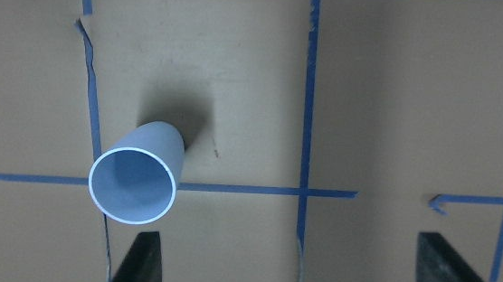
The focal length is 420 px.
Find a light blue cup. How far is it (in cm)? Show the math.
Location: (135, 178)
Edges: (102, 210), (183, 143)
Apparent size = √((183 − 102)² + (210 − 143)²) = 105 px
True size ≈ 10.7 cm
Distance = focal length × true size ÷ apparent size = 420 × 10.7 ÷ 105 = 42.8 cm
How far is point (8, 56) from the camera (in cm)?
46.1
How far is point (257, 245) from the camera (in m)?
0.518
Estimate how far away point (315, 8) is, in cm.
43.9
